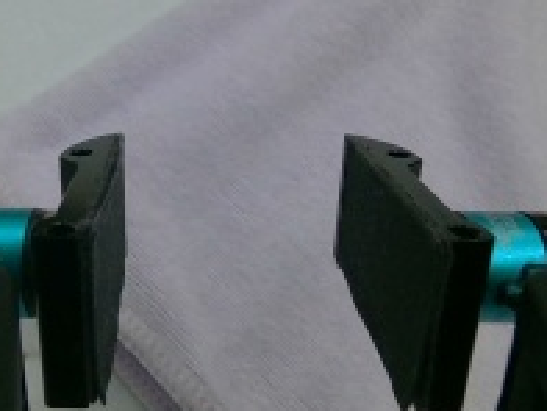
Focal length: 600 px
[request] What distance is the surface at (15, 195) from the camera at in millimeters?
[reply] About 168 mm.
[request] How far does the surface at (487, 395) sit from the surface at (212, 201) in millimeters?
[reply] About 87 mm.
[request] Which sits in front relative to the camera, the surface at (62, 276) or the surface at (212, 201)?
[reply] The surface at (62, 276).
